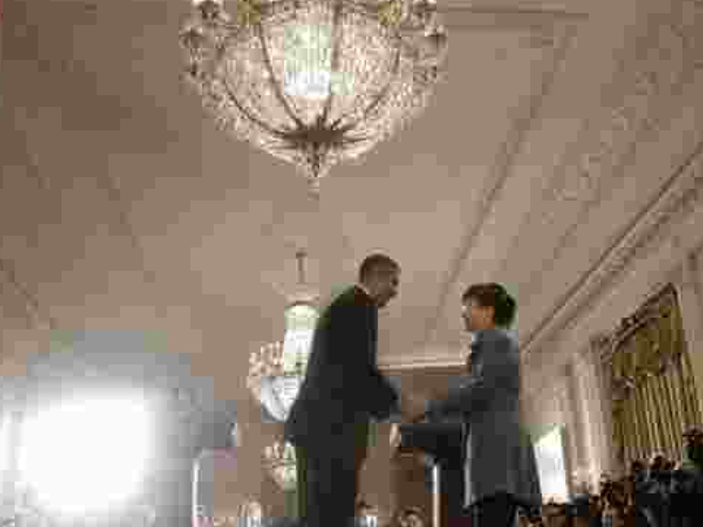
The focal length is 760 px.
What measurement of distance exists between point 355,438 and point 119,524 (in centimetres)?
544

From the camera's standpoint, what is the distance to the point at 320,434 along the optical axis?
10.3 ft

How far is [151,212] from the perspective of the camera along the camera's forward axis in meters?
9.03

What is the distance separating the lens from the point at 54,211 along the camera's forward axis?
8783 mm

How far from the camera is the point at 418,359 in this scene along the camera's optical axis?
1505 cm

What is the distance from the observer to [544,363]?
44.8 ft

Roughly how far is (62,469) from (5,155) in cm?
853

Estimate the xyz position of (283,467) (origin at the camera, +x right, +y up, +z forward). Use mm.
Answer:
(-1187, -3503, 13239)

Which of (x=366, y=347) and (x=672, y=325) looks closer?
(x=366, y=347)

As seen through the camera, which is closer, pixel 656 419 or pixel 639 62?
pixel 639 62

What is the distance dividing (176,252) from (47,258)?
5.62 ft

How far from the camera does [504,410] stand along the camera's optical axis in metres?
3.36

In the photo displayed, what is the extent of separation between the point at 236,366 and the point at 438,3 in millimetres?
10575

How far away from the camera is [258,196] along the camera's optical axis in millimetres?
8793

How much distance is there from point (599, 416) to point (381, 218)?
4.49 metres

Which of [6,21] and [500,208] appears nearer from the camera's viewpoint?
[6,21]

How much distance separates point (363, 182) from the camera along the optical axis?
28.0ft

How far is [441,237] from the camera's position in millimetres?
9925

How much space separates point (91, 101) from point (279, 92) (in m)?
3.19

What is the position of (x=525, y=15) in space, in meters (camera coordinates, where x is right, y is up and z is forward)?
(1.42, 2.03, 6.10)

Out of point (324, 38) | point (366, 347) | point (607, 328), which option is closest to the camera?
point (366, 347)

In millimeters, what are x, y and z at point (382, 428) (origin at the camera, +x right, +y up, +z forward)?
(661, -3513, 16493)

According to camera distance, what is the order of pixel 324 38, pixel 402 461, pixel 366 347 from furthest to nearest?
pixel 402 461 > pixel 324 38 > pixel 366 347
